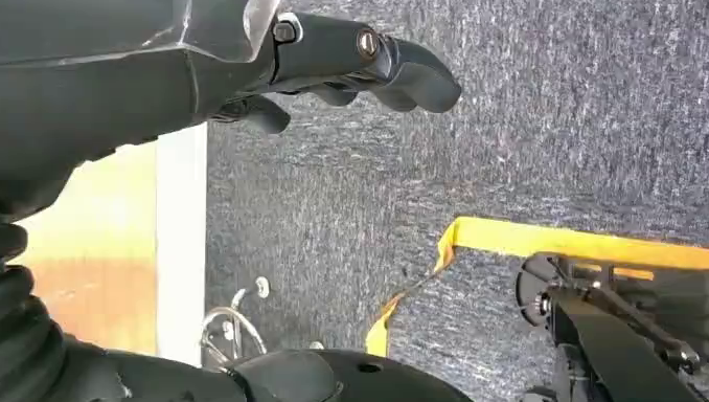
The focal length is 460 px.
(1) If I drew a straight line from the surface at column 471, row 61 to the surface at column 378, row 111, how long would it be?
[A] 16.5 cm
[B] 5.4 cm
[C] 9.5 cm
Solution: [A] 16.5 cm
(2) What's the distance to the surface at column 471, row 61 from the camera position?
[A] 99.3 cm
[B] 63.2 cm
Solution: [B] 63.2 cm
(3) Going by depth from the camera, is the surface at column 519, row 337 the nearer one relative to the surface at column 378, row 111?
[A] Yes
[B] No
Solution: [A] Yes
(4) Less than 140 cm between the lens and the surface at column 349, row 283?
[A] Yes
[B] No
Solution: [A] Yes
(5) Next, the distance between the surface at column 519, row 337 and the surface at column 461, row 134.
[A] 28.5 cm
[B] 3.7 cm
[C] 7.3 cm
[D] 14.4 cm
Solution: [A] 28.5 cm
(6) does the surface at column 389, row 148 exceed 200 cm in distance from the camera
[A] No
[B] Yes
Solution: [A] No
